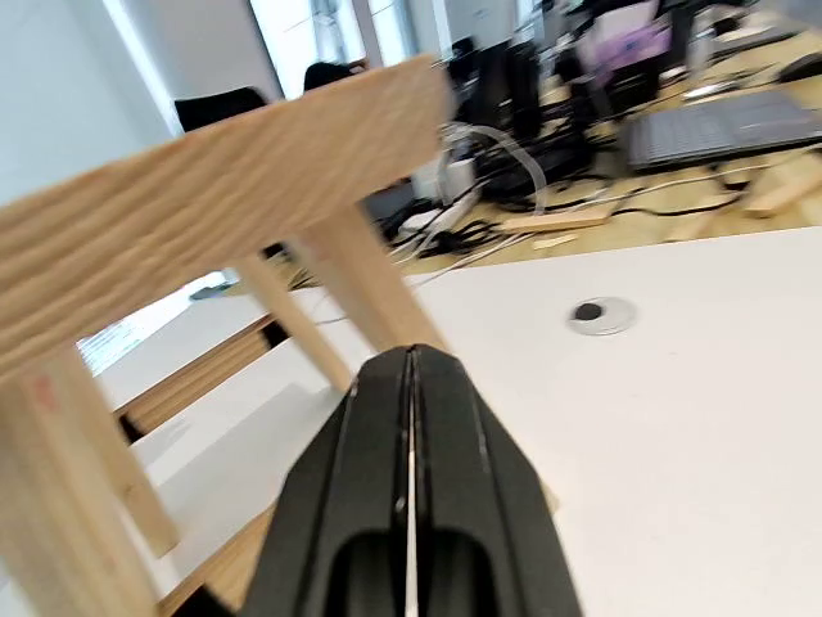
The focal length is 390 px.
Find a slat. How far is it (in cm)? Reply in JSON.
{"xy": [104, 243], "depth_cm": 9.0}
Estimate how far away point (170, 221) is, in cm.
9.5
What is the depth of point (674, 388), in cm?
27.2
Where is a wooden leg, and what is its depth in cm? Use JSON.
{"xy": [341, 250], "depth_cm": 13.7}
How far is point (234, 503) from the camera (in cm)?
32.1
